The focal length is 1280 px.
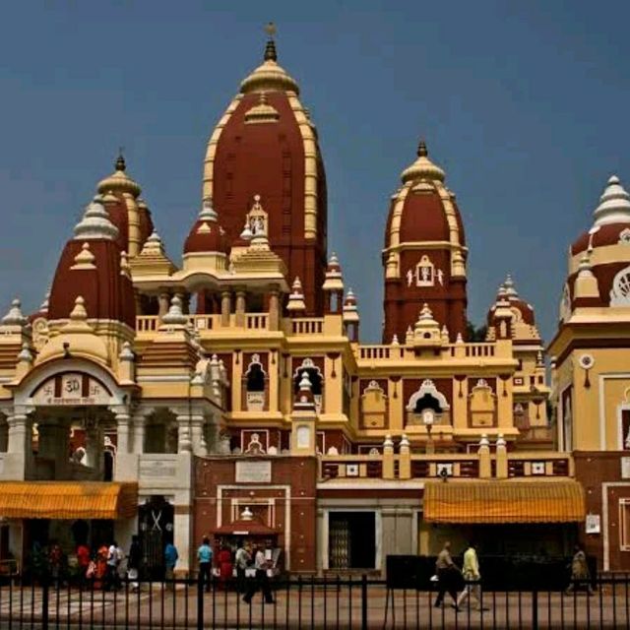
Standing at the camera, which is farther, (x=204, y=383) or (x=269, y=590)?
(x=204, y=383)

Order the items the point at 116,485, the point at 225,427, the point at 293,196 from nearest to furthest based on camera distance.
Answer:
the point at 116,485 → the point at 225,427 → the point at 293,196

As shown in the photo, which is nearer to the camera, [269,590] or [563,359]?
[269,590]

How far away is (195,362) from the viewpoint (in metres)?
35.5

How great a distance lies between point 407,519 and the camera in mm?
31672

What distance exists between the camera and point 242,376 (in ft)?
144

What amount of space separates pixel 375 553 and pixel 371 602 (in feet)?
23.2

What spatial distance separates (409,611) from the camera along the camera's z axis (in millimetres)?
22969

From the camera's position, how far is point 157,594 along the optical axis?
2825 cm

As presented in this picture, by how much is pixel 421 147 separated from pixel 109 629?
43.0 metres

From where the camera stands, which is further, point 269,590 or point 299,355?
point 299,355

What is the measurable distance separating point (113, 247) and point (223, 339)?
686cm

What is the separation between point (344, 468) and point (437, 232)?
24036 millimetres

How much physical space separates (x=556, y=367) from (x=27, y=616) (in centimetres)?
1892

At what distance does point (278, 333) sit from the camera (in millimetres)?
44156

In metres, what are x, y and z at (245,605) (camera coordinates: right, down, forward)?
(-1.29, 5.42, 23.92)

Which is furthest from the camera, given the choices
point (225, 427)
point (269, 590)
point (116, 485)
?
point (225, 427)

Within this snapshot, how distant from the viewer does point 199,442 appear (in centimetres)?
3362

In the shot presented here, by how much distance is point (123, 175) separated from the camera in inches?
2320

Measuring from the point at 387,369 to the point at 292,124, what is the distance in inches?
449

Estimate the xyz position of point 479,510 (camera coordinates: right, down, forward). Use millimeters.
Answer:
(3944, 4674, 30688)

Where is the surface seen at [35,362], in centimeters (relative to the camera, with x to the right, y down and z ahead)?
(-738, 126, 3391)

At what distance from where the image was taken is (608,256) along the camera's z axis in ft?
108
